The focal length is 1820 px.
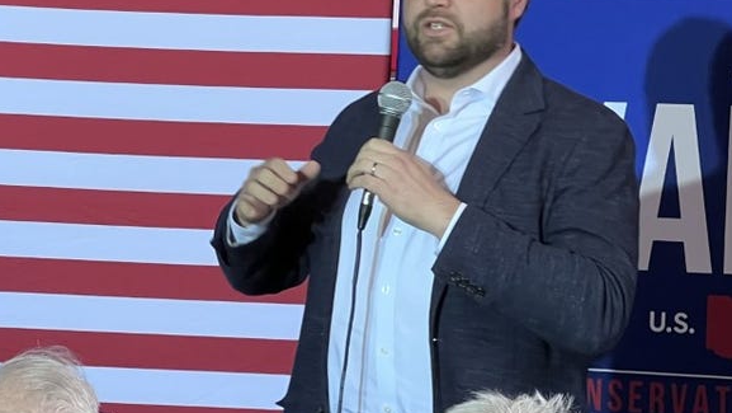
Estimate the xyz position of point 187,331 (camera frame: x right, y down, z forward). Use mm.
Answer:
(-399, 277, 4085)

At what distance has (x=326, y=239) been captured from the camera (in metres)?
2.94

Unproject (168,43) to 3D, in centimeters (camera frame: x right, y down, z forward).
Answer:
(-44, -36, 407)

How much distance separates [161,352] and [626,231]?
1.62 metres

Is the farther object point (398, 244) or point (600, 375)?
point (600, 375)

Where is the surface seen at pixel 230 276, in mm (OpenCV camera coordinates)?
(-225, 115, 3035)

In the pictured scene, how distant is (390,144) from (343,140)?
43cm

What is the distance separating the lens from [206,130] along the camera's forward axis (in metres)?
4.07

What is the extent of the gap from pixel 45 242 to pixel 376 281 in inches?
58.5

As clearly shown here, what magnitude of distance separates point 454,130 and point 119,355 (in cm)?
148

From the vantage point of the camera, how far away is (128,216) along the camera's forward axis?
13.4 feet

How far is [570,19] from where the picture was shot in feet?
12.8

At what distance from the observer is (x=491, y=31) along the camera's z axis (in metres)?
2.80

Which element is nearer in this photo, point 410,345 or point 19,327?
point 410,345

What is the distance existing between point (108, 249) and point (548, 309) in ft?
5.66

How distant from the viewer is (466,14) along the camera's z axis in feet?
9.14

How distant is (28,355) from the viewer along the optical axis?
2.47 m

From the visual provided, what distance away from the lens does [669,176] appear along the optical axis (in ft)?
12.6

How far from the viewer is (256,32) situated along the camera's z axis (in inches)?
159

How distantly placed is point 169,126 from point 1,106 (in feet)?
1.24

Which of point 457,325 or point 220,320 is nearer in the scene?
point 457,325
